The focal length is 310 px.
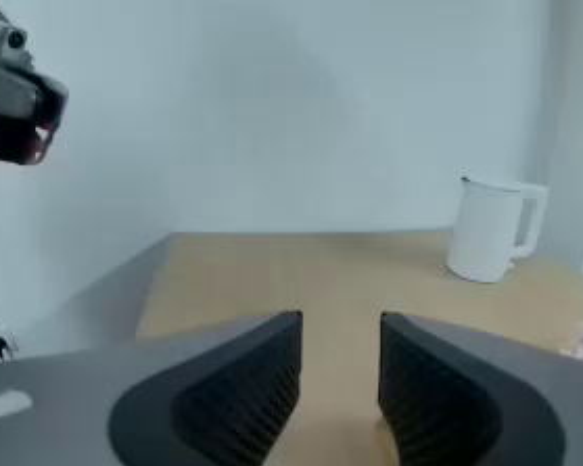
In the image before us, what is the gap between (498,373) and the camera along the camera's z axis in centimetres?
6.7

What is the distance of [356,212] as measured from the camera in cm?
85.3

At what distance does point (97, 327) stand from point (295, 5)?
99.7 cm

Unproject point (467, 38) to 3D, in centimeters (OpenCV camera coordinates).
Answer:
(50.0, -54.5, 70.2)

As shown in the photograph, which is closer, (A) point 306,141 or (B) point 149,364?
(B) point 149,364

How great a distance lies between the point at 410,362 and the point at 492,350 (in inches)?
0.98

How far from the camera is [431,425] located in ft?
0.28

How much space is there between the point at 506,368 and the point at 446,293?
2.013ft

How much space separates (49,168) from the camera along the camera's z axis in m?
0.67

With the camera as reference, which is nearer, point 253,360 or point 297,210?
point 253,360

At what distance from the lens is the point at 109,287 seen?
0.81 meters

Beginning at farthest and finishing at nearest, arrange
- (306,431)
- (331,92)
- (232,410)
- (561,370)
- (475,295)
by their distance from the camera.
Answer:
(331,92), (475,295), (306,431), (232,410), (561,370)

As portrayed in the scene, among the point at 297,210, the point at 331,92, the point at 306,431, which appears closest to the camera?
the point at 306,431

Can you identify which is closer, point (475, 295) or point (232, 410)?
point (232, 410)

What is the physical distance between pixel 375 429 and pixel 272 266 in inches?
15.84

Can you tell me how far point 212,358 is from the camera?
8.4 cm

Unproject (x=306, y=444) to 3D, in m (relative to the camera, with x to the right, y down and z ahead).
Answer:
(0.010, 0.234, 0.333)

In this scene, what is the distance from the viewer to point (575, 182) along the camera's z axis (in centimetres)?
85.5

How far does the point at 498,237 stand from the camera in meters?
0.60

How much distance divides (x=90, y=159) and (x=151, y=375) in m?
0.77

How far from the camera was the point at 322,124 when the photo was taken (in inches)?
29.09

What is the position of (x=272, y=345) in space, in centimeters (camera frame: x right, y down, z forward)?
(-0.6, 3.6, 10.2)

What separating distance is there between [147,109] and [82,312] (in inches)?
22.93
